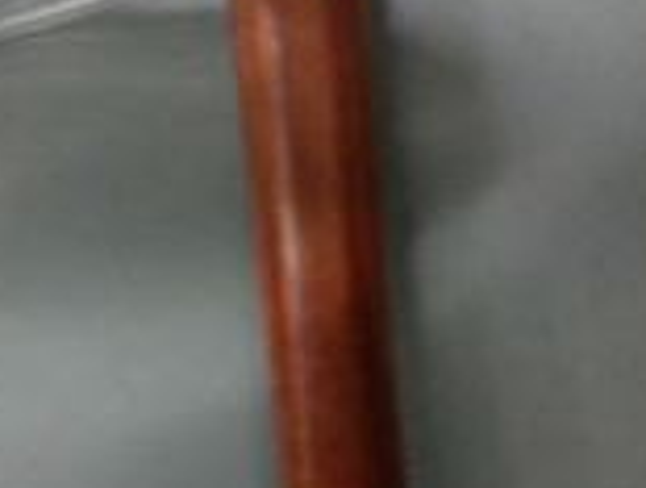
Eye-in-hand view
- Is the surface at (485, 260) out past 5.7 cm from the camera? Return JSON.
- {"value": true}
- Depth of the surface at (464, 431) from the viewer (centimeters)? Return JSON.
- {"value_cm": 10.1}
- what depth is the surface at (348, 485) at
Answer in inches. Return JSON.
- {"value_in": 3.9}
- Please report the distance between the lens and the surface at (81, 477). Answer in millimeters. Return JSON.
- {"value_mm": 100}
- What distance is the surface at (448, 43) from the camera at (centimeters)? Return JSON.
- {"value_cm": 10.1}
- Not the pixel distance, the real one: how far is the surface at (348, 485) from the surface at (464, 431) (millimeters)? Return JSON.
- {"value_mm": 10}
